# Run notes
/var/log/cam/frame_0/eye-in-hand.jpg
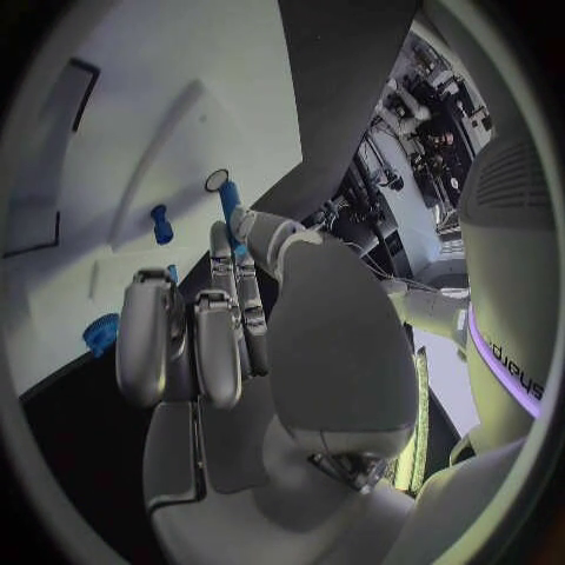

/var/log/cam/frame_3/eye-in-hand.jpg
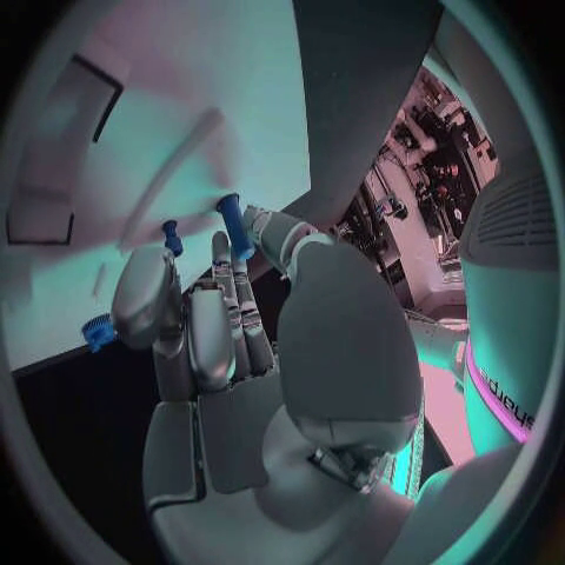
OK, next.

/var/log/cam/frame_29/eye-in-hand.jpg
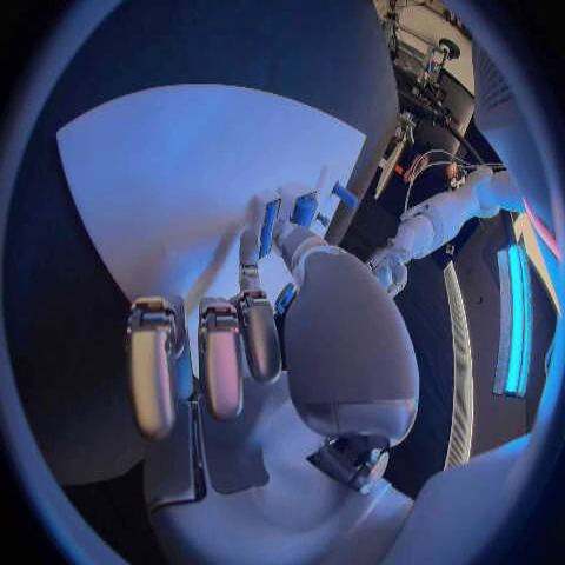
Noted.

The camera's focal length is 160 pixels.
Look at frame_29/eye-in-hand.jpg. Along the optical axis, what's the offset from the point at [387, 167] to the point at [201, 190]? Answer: -1.109 m
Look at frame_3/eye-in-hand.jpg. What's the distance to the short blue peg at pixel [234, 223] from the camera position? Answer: 0.116 m
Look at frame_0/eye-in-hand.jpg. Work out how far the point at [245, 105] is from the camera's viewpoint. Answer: 0.076 m
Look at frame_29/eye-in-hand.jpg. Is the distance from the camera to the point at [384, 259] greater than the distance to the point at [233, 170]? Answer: yep
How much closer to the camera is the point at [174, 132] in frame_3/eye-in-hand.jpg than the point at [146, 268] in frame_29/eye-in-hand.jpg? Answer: 0.024 m
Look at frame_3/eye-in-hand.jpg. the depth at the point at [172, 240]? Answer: 0.098 m
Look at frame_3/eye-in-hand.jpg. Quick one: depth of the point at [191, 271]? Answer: 0.204 m
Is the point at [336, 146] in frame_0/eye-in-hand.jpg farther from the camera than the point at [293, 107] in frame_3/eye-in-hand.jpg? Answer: yep
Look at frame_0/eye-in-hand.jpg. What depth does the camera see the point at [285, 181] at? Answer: 0.223 m
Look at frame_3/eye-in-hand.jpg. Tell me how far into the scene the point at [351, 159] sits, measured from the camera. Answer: 0.189 m
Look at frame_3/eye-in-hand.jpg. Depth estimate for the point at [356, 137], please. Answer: 0.143 m
